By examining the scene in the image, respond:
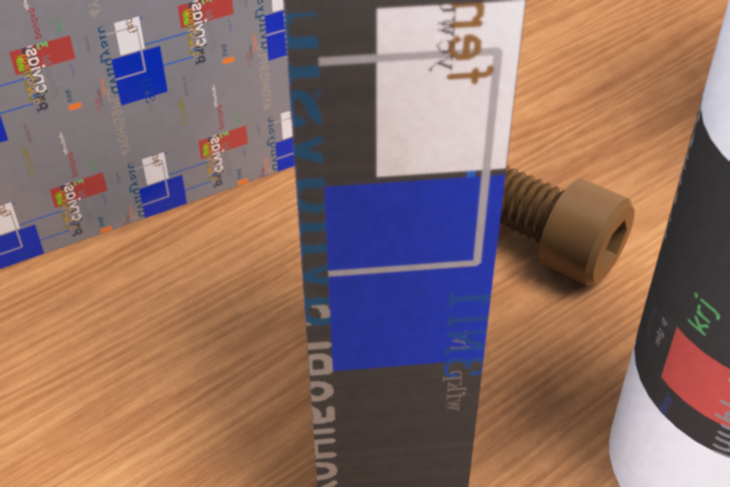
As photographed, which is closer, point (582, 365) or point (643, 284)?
point (582, 365)

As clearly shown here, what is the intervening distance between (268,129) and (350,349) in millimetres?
166

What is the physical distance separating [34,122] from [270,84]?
81mm

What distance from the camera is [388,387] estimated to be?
0.699 ft

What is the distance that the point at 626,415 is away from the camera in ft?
0.850

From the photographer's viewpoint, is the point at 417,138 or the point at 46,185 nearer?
the point at 417,138

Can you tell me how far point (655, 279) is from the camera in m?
0.233

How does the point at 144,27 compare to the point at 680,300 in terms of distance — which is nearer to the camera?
the point at 680,300

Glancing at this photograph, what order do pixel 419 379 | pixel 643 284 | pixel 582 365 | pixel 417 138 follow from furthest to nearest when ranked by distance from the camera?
pixel 643 284, pixel 582 365, pixel 419 379, pixel 417 138

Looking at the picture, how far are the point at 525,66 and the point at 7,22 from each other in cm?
22.1

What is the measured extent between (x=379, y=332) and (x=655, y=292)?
0.073 metres

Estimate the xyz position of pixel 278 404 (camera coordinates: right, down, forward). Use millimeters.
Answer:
(-25, 47, 290)

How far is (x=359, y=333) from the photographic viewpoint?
0.657 feet

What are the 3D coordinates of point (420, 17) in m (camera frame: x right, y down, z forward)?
(0.008, -0.035, 0.152)

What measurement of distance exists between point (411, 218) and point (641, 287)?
0.168 metres

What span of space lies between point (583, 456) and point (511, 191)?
9.3cm

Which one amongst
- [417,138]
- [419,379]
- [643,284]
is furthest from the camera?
[643,284]

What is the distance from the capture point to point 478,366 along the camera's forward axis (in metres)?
0.211

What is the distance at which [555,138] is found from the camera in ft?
1.259

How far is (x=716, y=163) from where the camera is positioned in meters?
0.193

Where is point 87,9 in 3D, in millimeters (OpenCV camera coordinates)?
(-82, -69, 291)

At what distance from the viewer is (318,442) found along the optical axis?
224mm

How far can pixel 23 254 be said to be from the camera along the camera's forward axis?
13.09 inches
